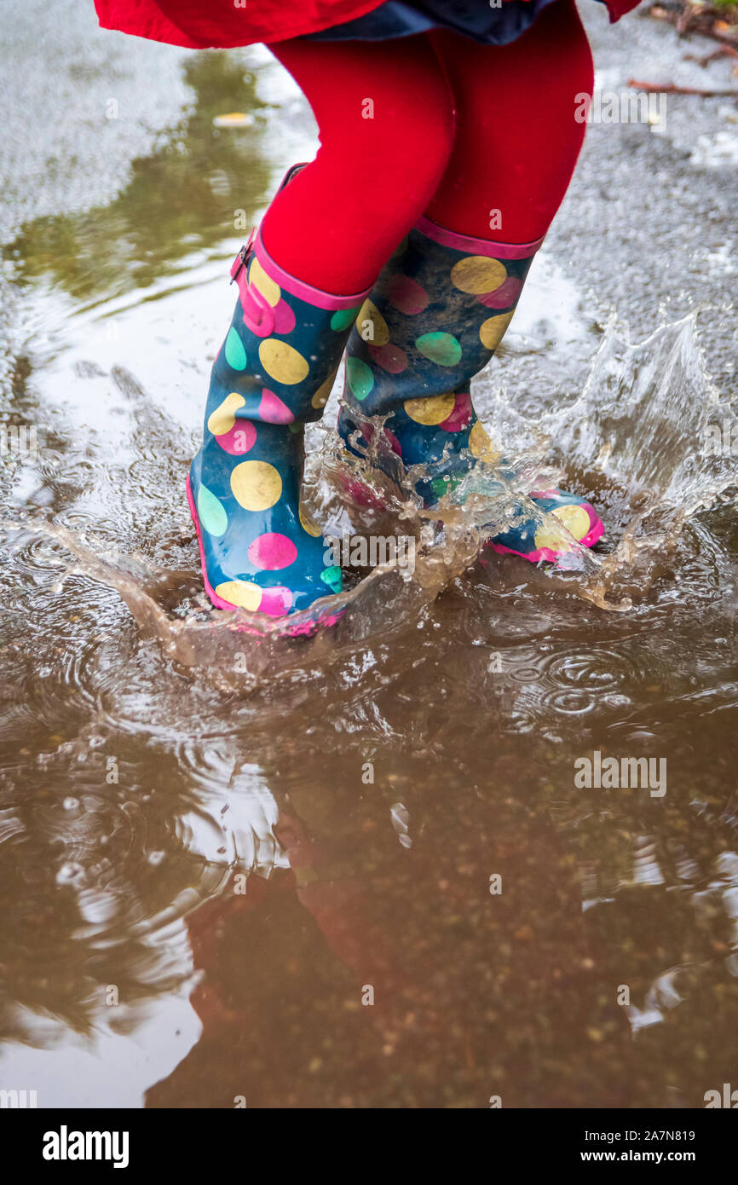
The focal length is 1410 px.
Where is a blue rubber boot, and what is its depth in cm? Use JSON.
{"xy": [266, 440], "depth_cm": 79.3}
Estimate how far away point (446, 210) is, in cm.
75.8
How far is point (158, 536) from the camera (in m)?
0.891
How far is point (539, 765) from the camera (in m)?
0.719
